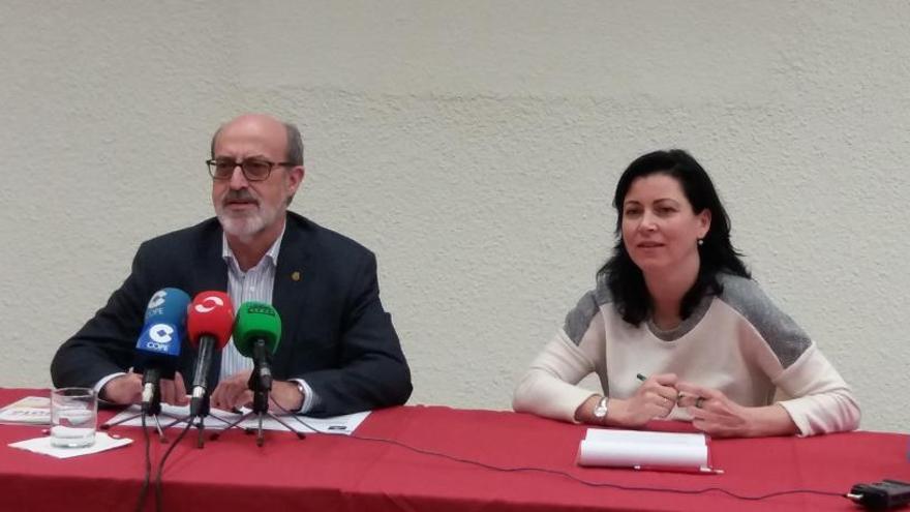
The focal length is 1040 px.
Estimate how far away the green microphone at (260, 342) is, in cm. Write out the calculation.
Opposite edges: (258, 300), (258, 375)
True span across the line of sight ≈ 15.1 cm
Span in pixels = 375 - 300 = 75 px
Distance from the camera = focal length × true span / span in pixels = 1040 × 15.1 / 75 = 209.4 cm
